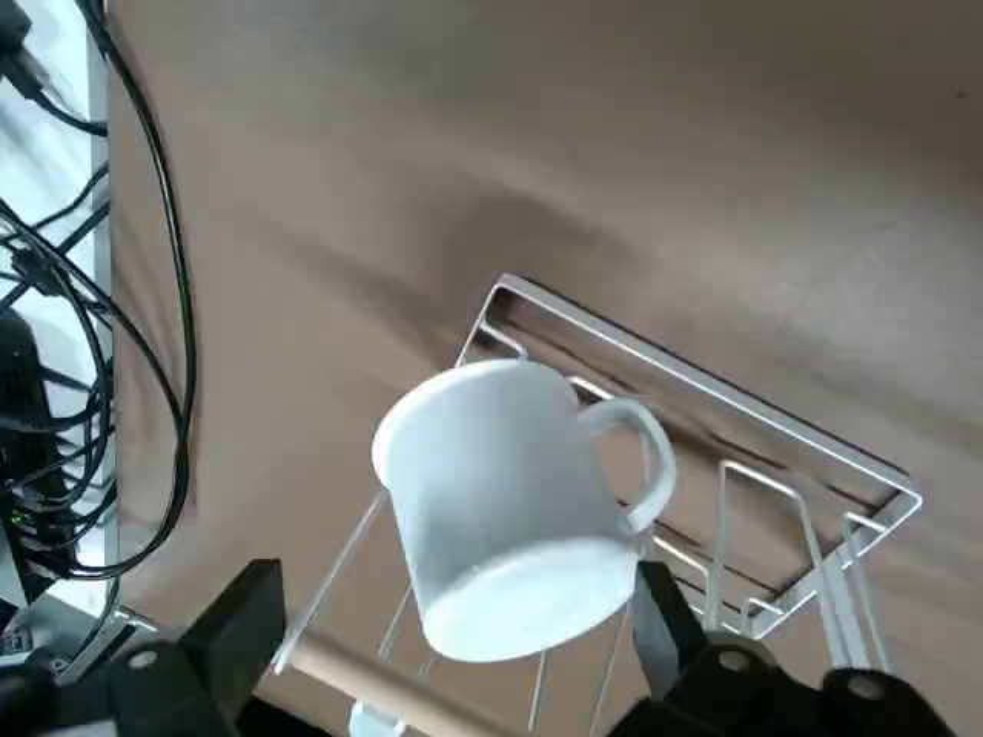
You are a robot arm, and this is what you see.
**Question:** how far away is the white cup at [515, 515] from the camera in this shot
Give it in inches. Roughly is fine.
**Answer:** 6 in

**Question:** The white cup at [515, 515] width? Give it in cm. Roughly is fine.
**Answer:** 9 cm

